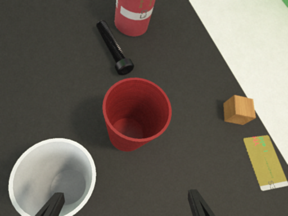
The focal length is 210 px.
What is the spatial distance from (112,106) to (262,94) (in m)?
1.494

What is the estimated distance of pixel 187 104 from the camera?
0.371 meters

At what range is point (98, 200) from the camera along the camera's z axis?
0.921 feet

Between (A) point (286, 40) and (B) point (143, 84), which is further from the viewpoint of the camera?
(A) point (286, 40)

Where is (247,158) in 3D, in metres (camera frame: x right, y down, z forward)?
(0.172, 0.084, 0.351)

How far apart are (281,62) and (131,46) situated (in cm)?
169.1

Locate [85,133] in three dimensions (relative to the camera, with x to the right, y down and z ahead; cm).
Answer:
(-8.7, 3.7, 31.4)

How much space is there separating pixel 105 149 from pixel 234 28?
175.8cm

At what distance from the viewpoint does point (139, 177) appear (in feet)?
0.996

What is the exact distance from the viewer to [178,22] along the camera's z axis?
452 mm

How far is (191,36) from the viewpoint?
1.450 feet

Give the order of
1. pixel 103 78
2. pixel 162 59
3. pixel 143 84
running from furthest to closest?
1. pixel 162 59
2. pixel 103 78
3. pixel 143 84

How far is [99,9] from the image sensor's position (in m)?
0.421

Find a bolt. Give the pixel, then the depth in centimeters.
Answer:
[114, 49], 35.9 centimeters

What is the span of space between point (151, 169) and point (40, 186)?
0.147 meters

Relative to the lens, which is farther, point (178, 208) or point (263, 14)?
point (263, 14)

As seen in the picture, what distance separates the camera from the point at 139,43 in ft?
1.334

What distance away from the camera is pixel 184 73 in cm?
39.8

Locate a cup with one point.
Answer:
(136,113)

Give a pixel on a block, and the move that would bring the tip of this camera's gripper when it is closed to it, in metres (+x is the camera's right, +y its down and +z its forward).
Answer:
[239, 109], offset (0.167, -0.052, 0.211)

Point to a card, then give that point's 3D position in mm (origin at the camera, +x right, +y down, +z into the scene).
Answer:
[265,162], at (204, 92, 353)
